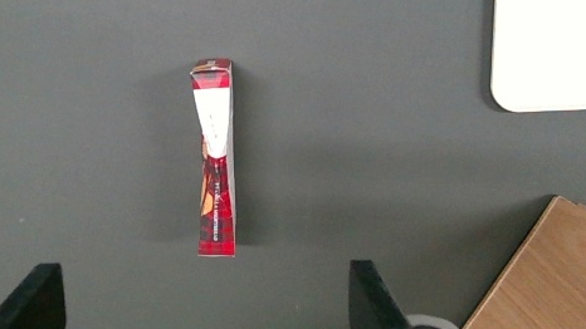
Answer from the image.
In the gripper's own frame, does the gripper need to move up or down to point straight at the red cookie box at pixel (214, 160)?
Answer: down
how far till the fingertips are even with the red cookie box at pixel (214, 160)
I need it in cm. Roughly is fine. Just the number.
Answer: 35
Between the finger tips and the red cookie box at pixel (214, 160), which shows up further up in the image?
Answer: the red cookie box at pixel (214, 160)
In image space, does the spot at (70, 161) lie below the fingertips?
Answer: no
